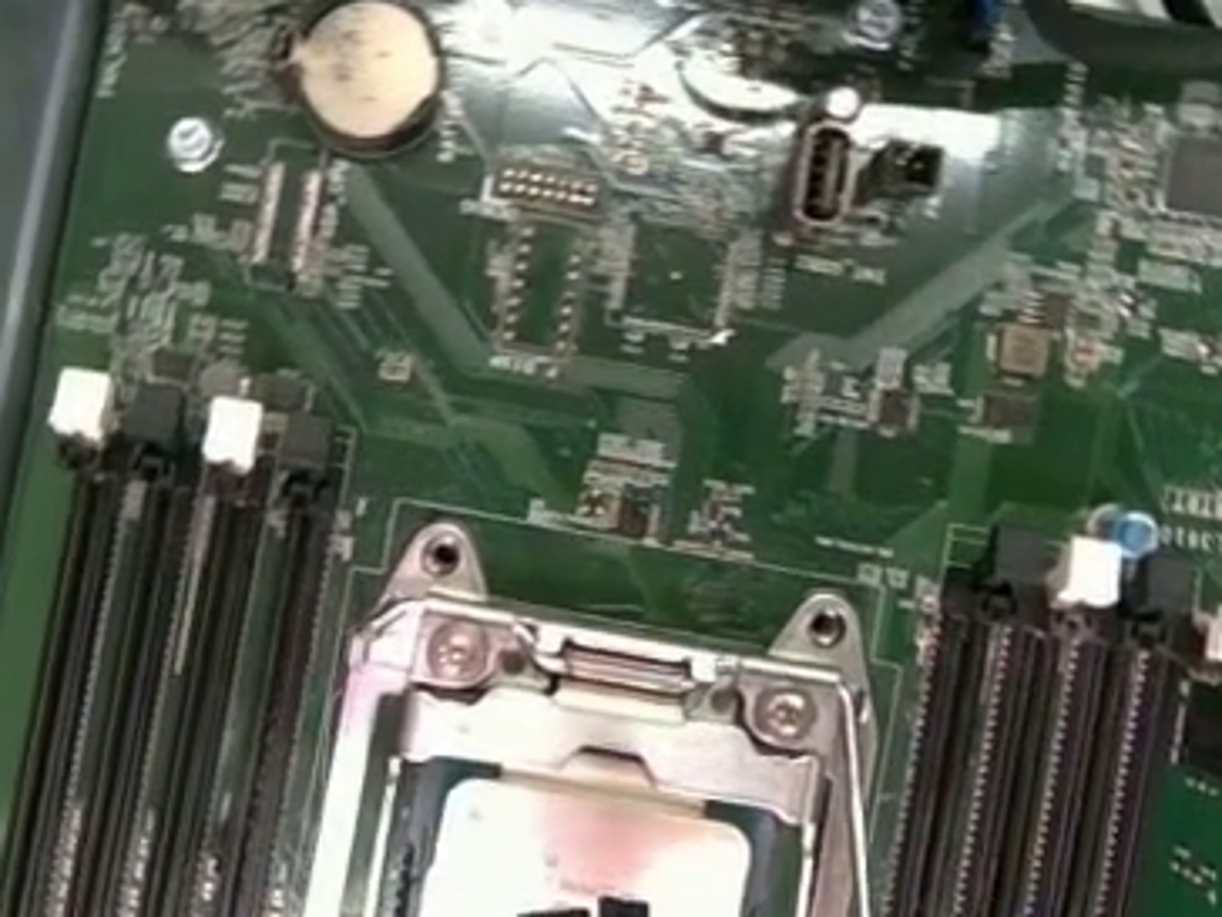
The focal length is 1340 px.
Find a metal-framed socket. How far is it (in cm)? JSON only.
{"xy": [589, 693], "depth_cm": 18.5}
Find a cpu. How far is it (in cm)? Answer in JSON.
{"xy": [528, 854], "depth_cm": 18.2}
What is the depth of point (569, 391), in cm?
19.2
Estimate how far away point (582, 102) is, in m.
0.194
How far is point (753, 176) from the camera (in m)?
0.193
